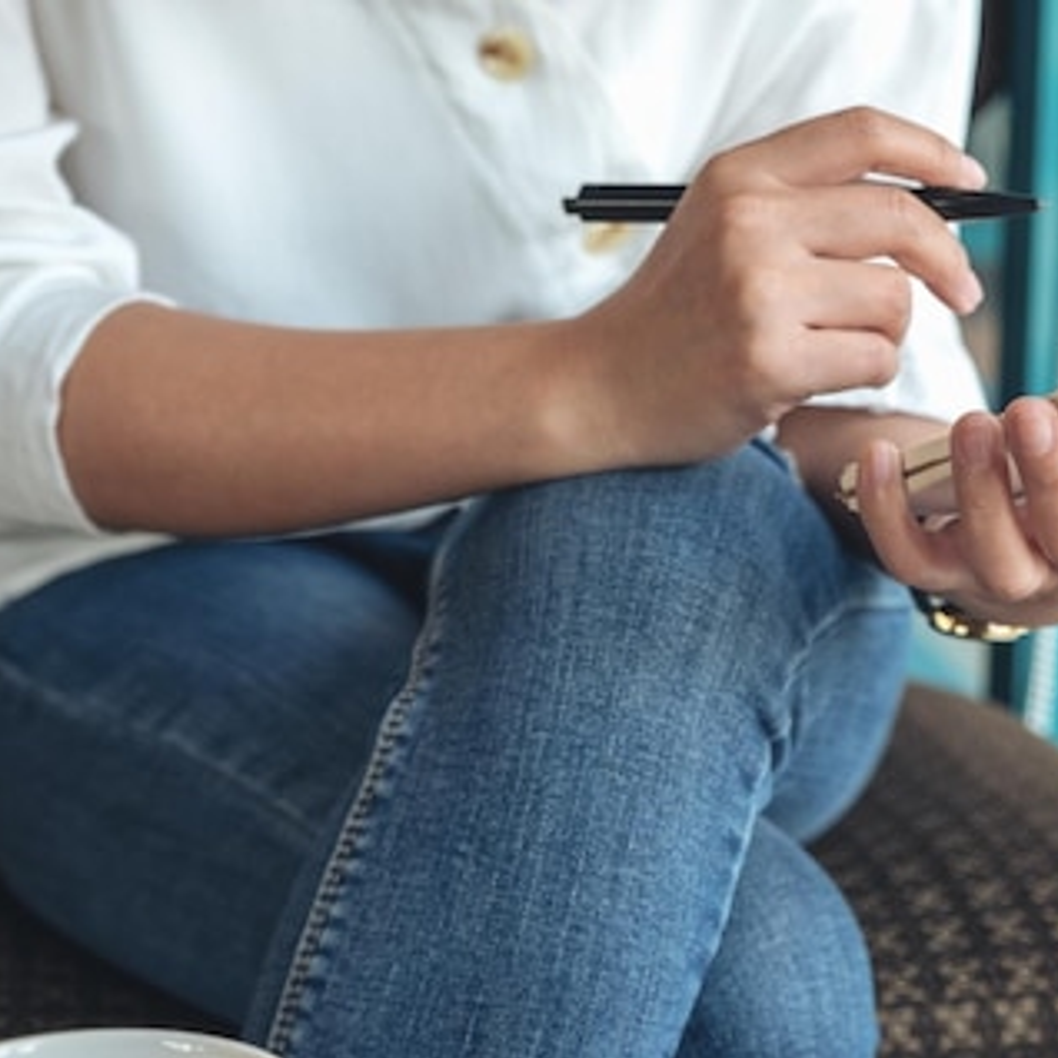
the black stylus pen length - 0.5 feet.
